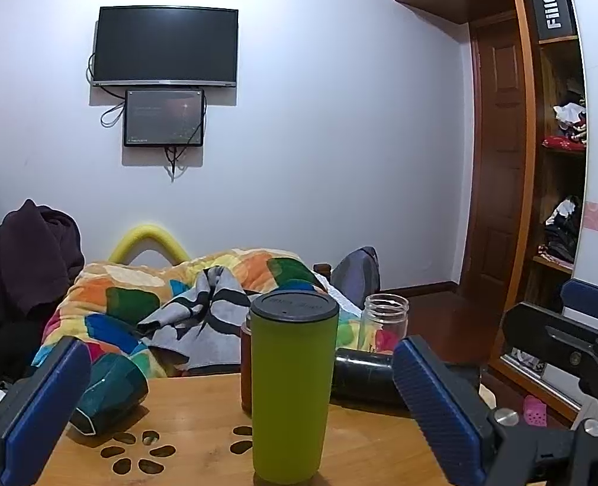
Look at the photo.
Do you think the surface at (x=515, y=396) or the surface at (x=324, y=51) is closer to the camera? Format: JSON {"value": "surface at (x=515, y=396)"}
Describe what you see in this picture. A tall green tumbler with a dark lid stands on a wooden table between blue gripper fingers, with other containers around it and a bed with a colorful blanket behind, in a room with screens on the wall.
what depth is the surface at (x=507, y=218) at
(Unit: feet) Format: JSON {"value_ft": 7.3}
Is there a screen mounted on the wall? Yes, a dark screen is mounted high on the wall, with a smaller one below it.
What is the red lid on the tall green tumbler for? The lid on the tall green tumbler is black, not red, and it covers the top of the cup.
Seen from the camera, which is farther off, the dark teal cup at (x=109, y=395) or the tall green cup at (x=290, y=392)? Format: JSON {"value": "dark teal cup"}
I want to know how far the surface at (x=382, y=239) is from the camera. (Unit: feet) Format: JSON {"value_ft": 7.9}
